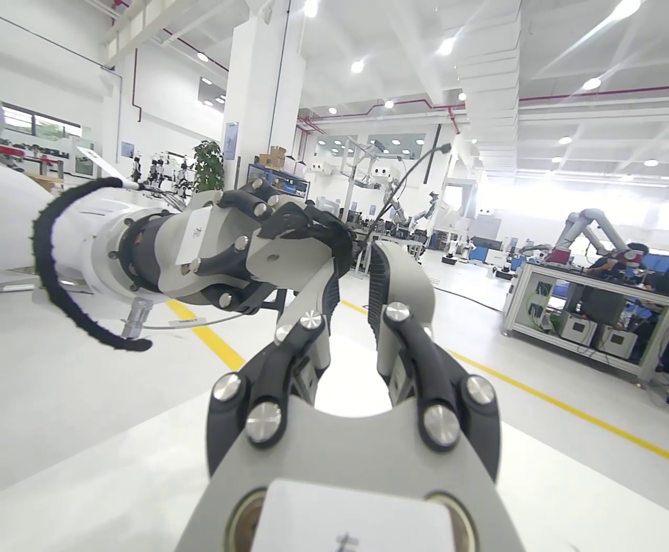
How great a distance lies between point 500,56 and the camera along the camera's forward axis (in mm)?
3781

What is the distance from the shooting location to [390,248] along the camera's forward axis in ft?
0.360

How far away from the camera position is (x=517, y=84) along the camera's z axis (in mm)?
4150

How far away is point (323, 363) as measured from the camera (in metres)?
0.085

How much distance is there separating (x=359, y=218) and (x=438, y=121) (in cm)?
369.4

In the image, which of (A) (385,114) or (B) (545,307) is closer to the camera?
(B) (545,307)

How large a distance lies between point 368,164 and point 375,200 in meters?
0.792

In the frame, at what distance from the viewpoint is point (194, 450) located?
1.003 feet

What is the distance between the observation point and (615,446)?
1.420 m

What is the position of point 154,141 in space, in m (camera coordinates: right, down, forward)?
(-5.109, -2.994, 5.972)

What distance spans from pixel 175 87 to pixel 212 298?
8.632 m

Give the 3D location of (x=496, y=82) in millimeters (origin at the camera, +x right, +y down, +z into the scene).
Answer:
(2554, -3175, 4208)

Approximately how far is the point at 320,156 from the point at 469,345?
6.680 metres

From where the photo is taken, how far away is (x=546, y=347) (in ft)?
8.987

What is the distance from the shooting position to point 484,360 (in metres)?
2.141

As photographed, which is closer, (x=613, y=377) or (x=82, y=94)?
(x=613, y=377)

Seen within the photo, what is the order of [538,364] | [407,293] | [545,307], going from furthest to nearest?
[545,307], [538,364], [407,293]
